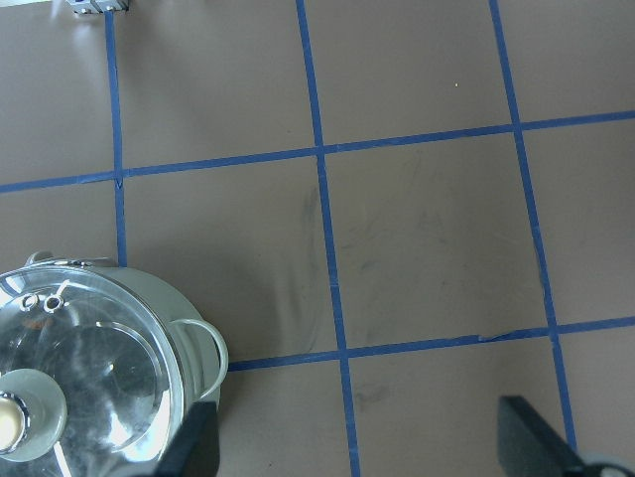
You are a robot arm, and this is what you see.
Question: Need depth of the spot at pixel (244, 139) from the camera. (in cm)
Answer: 55.1

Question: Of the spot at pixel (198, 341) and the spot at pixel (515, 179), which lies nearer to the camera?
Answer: spot at pixel (198, 341)

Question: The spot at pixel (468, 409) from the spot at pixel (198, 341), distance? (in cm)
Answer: 30.3

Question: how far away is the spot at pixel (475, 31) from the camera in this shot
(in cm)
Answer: 56.2

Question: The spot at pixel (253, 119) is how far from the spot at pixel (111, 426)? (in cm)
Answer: 37.0

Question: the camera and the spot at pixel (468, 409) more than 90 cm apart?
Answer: Nope

